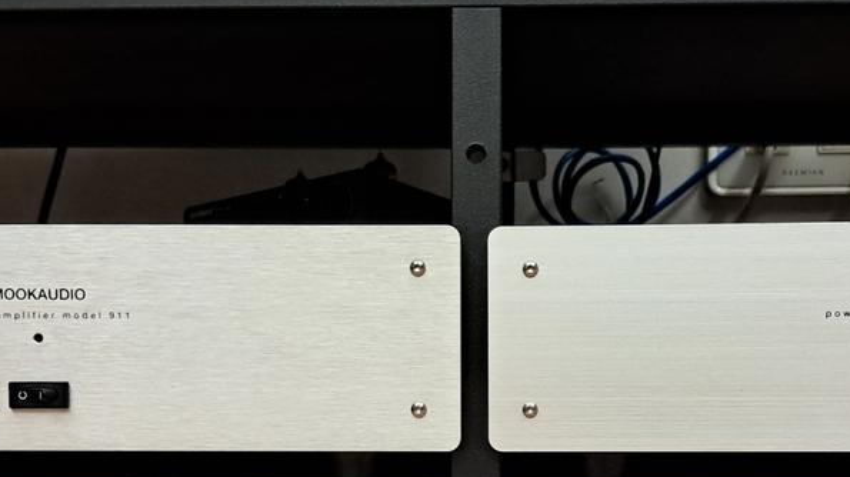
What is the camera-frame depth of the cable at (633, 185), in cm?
113.0
